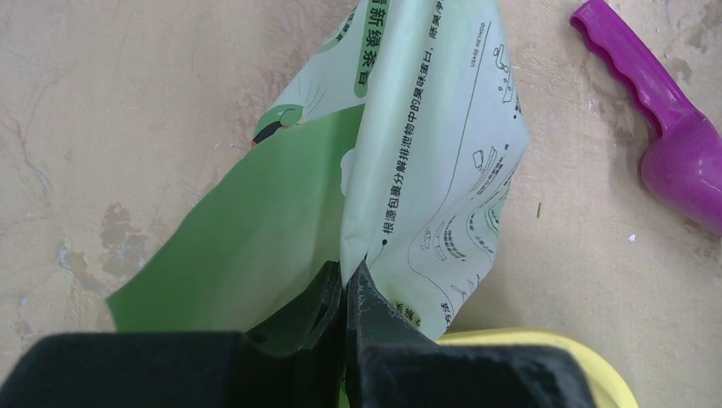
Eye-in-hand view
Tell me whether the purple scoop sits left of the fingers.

no

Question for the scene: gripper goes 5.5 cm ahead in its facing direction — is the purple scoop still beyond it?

yes

